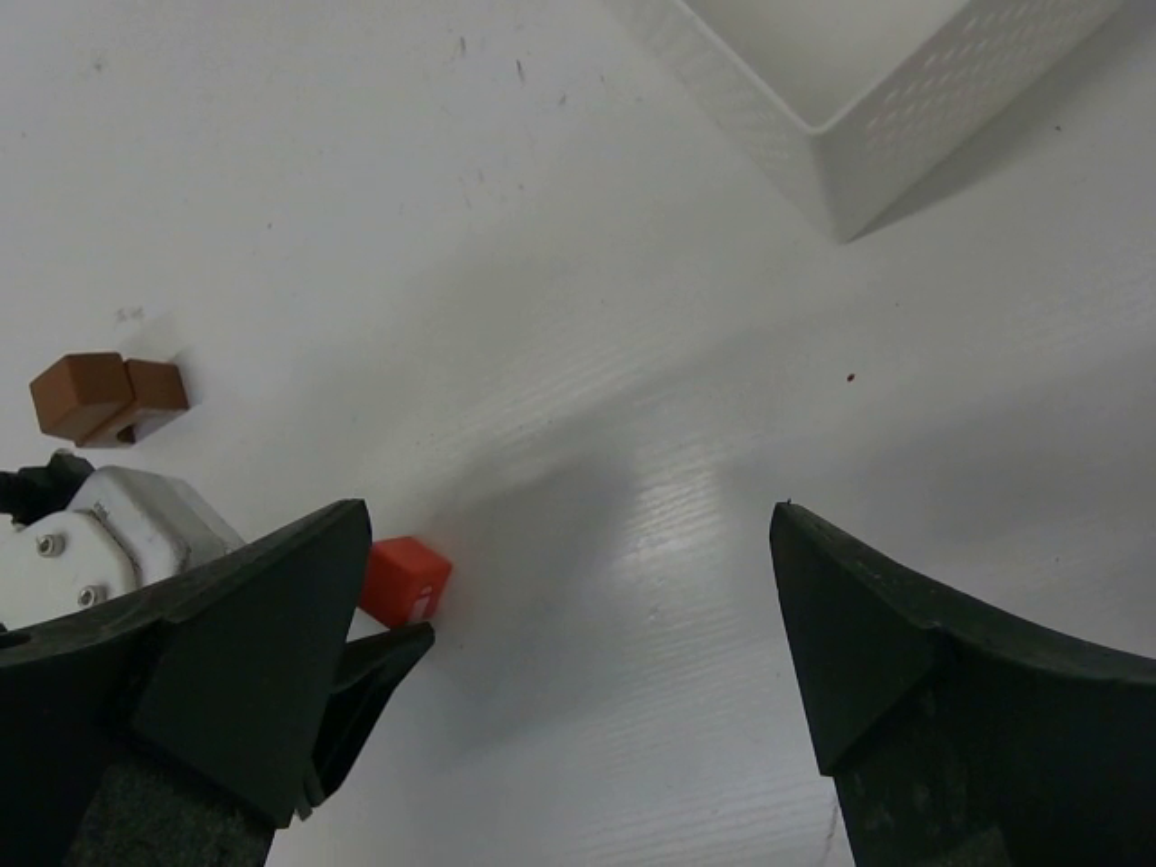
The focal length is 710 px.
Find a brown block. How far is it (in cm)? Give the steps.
Location: (82, 389)
Edges: (41, 423), (122, 360)
Apparent size = √((122 - 41)² + (423 - 360)²) = 103 px
Physical size ≈ 5.1 cm
Depth = focal length × physical size / apparent size = 710 × 5.1 / 103 = 35.2 cm
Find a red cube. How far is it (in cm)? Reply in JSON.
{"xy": [407, 577], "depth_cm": 30.5}
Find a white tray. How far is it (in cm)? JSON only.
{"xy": [828, 67], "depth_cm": 27.3}
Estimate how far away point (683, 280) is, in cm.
29.2
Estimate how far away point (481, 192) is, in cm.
33.2
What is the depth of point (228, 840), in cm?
9.5
